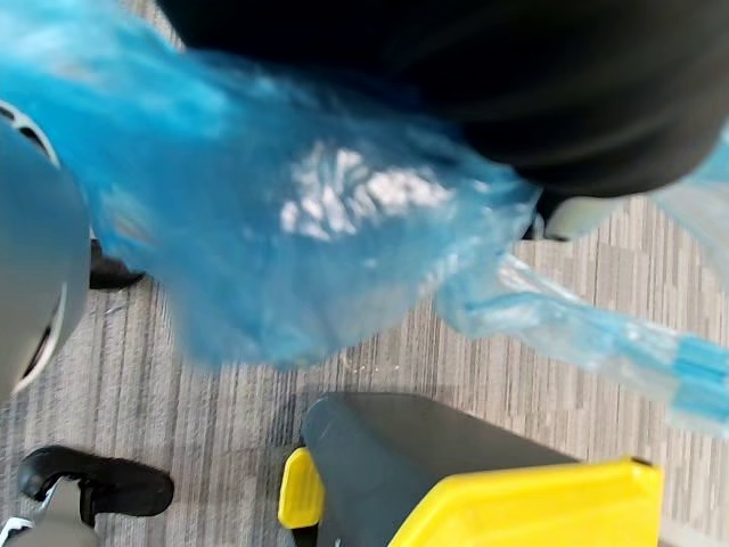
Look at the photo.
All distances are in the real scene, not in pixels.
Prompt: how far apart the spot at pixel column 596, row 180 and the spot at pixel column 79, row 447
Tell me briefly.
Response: ~67.2 centimeters

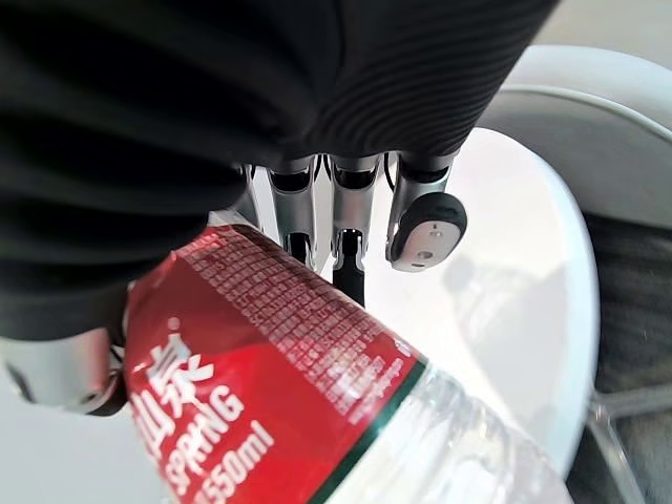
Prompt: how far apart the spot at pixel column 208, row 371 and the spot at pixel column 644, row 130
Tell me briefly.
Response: ~42.1 centimeters

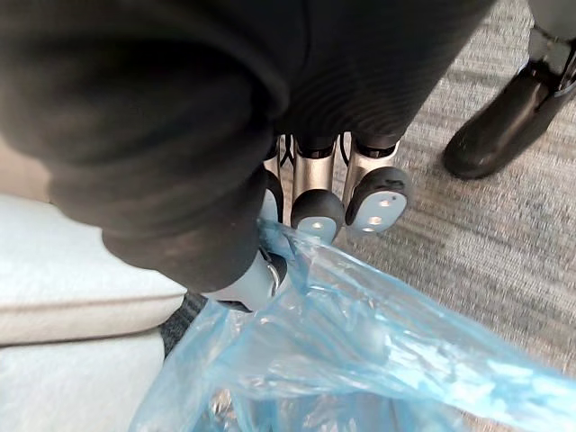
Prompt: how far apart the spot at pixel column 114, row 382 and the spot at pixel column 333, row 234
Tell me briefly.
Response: ~25.5 centimeters

